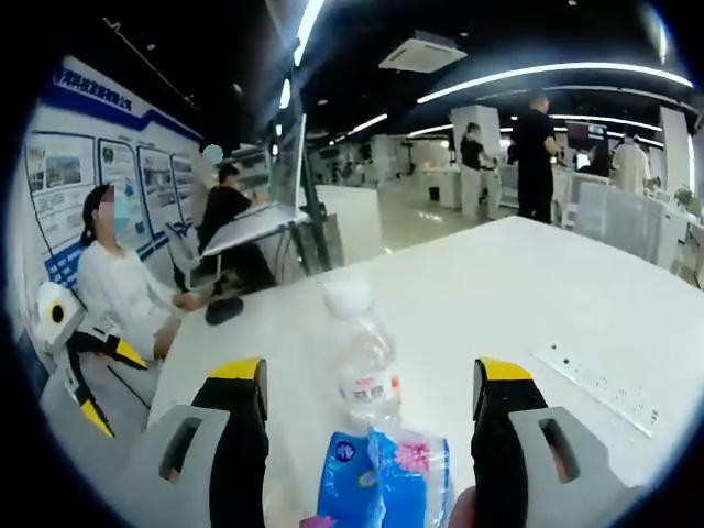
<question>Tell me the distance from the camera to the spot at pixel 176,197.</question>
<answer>approximately 2.50 m</answer>
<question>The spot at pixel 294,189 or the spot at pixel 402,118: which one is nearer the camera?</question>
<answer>the spot at pixel 294,189</answer>
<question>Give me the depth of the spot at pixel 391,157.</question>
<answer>approximately 4.79 m</answer>
